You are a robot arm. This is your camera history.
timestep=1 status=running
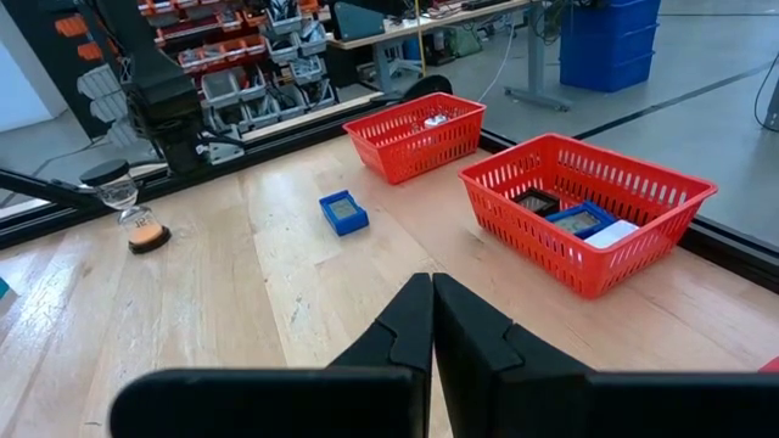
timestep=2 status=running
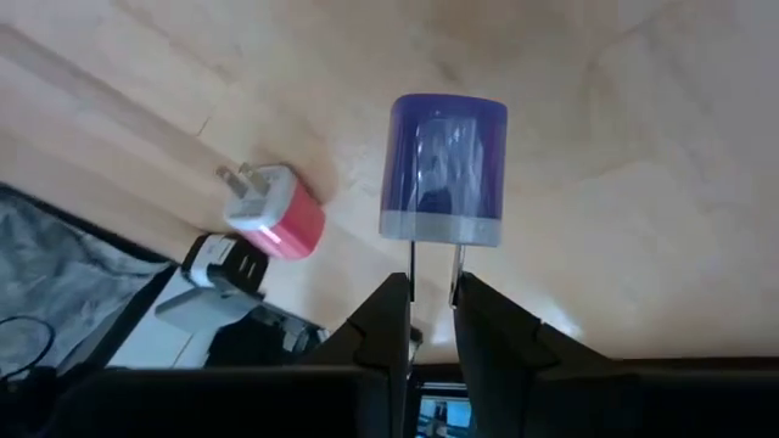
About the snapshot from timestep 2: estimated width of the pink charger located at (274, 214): 4.9 cm
